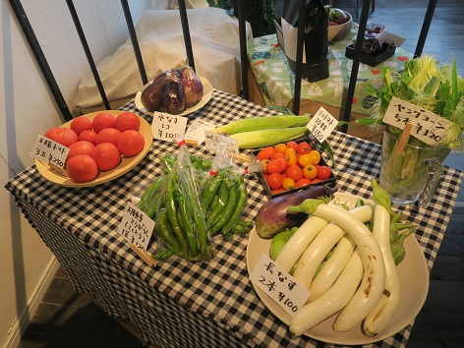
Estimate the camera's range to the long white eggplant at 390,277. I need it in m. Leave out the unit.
0.87

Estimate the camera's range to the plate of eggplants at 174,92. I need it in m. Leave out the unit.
1.29

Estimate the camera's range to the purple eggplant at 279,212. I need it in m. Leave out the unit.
0.99

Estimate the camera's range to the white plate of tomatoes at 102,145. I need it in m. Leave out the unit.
1.13

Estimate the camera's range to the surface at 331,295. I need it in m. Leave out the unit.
0.85

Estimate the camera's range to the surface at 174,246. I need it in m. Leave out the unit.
1.01

